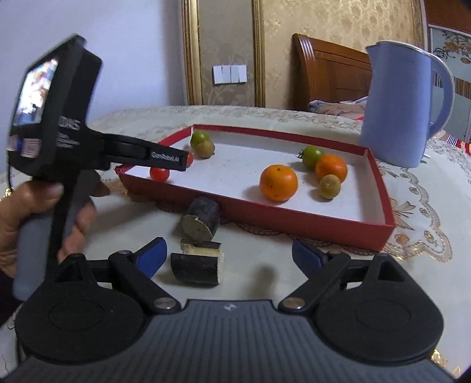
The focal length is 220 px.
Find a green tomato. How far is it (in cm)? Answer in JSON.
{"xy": [311, 154], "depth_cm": 28.6}
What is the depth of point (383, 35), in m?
1.227
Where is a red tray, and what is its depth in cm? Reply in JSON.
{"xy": [363, 214], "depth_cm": 21.3}
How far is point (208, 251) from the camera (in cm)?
15.1
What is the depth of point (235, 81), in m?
0.988
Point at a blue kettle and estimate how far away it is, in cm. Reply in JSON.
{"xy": [396, 129], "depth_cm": 29.8}
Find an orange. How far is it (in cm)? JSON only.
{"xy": [278, 180], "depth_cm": 22.5}
